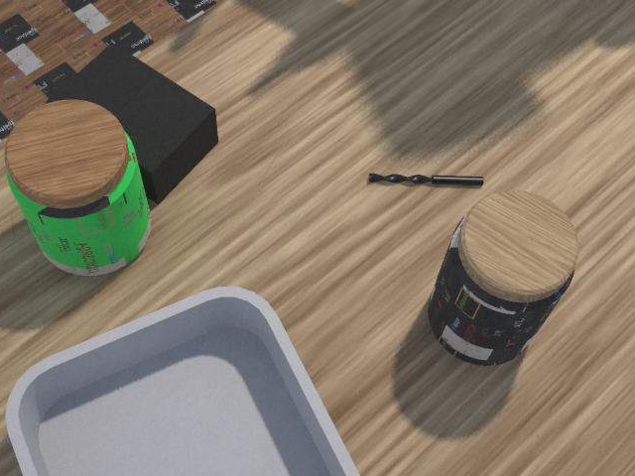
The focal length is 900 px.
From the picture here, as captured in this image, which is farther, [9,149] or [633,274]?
[633,274]

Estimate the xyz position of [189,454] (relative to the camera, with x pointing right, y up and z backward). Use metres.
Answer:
(-0.083, -0.139, -0.582)

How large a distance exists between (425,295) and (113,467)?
0.242 metres

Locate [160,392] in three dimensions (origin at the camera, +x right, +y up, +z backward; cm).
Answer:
(-10.4, -10.2, -60.1)

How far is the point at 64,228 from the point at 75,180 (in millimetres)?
38

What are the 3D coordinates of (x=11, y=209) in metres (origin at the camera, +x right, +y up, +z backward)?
(-0.223, 0.021, -0.663)

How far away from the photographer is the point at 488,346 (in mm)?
585

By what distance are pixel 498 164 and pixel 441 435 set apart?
0.732ft

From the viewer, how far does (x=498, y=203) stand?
1.784 ft

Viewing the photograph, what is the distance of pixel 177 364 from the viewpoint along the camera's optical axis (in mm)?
610

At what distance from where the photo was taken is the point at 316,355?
62.0 centimetres

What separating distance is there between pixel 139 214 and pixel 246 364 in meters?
0.125

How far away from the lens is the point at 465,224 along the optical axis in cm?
53.7

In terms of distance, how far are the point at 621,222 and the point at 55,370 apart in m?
0.421

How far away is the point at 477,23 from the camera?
30.17 inches

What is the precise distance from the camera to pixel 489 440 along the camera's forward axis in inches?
23.52

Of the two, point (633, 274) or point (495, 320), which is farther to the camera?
point (633, 274)

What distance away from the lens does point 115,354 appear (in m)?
0.581

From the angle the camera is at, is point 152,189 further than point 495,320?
Yes

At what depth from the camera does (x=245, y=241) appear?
0.659 meters

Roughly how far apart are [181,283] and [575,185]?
310 mm
